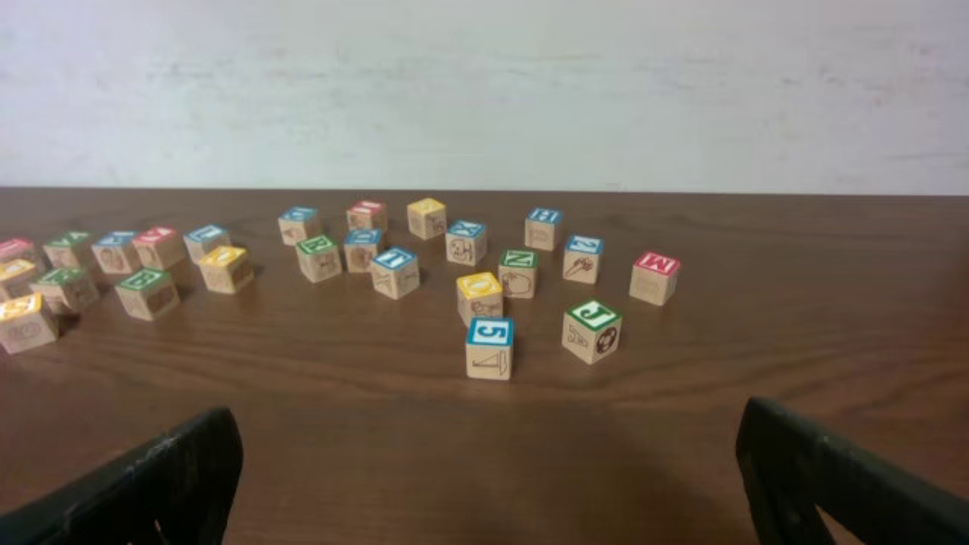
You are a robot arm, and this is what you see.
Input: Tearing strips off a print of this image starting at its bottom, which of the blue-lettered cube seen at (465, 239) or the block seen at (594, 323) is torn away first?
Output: the block
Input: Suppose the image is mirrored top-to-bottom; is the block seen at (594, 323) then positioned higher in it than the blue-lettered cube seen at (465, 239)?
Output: yes
